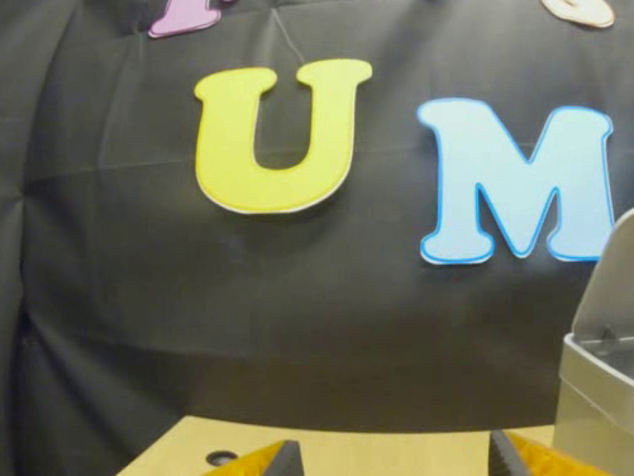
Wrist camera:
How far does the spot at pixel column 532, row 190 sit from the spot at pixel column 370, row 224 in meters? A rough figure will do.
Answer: 0.31
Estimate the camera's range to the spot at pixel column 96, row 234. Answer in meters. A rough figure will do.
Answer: 0.76
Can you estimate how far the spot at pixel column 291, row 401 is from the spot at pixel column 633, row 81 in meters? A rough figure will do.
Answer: 1.08
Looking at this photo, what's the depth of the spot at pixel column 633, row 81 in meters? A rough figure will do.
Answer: 0.64
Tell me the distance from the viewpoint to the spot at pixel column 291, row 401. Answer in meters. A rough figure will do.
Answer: 0.72
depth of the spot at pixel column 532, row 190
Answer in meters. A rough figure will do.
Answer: 0.66
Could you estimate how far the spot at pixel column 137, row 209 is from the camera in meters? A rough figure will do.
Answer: 0.76
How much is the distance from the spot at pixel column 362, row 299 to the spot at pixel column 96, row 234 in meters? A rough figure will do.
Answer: 0.57
